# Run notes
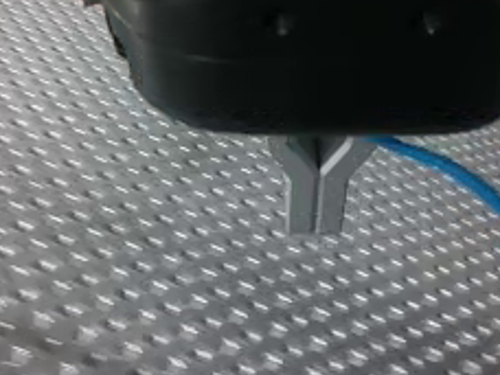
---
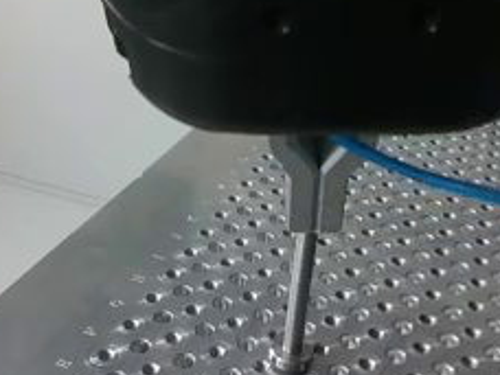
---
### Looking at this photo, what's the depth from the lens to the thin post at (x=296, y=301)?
The thin post at (x=296, y=301) sits about 26.5cm away.

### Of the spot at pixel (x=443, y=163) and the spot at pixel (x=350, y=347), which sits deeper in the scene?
Looks like the spot at pixel (x=443, y=163).

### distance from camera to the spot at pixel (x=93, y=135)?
Approximately 157.1cm.

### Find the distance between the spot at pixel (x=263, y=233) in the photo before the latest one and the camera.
The depth is 37.7cm.

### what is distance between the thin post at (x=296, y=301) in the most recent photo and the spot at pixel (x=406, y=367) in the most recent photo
I get 5.9cm.

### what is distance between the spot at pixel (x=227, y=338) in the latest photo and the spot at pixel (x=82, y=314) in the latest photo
Roughly 6.5cm in a straight line.

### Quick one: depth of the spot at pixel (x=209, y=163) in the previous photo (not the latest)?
It's about 41.8cm away.

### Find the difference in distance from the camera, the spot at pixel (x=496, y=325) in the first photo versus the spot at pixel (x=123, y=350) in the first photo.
Close to 8.2cm.

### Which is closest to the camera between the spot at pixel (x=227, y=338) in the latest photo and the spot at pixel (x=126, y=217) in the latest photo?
The spot at pixel (x=227, y=338) in the latest photo, it seems.

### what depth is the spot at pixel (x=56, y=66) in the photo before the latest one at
That's 45.9cm.

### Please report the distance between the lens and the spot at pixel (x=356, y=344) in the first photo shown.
Looks like 32.8cm.

